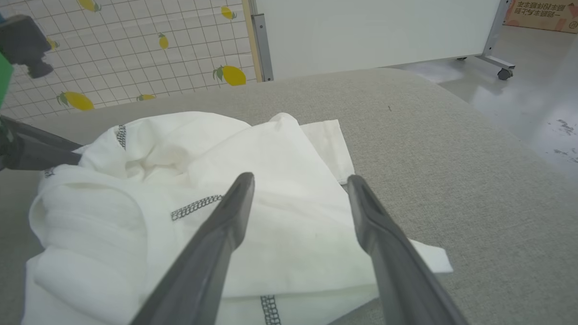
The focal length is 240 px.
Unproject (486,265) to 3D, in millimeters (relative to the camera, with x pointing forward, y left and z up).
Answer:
(172, -148, -77)

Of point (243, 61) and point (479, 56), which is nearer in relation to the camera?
point (243, 61)

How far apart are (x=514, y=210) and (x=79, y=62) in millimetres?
1162

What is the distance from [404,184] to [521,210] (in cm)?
9.9

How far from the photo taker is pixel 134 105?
0.394m

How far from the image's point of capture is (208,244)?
74mm

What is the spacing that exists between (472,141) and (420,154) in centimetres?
7.5

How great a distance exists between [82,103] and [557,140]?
1757mm

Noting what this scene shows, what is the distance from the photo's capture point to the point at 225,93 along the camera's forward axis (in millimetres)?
402

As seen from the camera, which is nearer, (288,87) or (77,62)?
(288,87)

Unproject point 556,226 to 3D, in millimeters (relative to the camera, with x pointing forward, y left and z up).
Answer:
(186, -225, -54)

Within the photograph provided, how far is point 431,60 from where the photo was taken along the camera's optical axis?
1147 millimetres

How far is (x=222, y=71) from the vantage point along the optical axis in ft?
2.900

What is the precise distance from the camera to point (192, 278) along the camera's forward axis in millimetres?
64

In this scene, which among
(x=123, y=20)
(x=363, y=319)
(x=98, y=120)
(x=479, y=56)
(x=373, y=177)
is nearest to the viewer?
(x=363, y=319)

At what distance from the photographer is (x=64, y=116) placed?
1.320 ft

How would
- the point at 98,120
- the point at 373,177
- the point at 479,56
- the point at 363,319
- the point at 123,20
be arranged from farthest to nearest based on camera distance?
the point at 479,56
the point at 123,20
the point at 98,120
the point at 373,177
the point at 363,319

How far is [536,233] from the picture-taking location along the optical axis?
0.182m

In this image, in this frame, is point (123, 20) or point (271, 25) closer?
point (123, 20)

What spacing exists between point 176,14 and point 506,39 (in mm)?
2072

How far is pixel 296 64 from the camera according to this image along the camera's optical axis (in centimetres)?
106.9

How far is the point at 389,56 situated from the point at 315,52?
0.367m

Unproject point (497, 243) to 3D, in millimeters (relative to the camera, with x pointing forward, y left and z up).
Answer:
(180, -164, -64)
